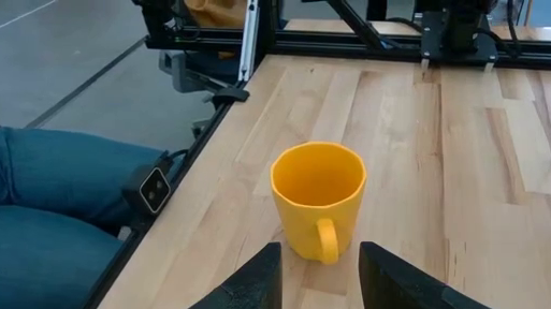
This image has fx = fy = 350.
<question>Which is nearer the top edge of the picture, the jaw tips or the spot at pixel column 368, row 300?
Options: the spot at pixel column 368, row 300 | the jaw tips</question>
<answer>the jaw tips</answer>
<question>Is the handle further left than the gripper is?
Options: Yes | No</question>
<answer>No</answer>
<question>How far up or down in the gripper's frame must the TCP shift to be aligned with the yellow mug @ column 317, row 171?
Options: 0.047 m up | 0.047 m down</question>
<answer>0.047 m down</answer>
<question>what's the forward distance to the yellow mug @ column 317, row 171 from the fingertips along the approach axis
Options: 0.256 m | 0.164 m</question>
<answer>0.256 m</answer>
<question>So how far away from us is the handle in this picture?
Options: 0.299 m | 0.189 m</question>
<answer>0.299 m</answer>
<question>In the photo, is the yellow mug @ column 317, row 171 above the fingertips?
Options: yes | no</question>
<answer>yes</answer>
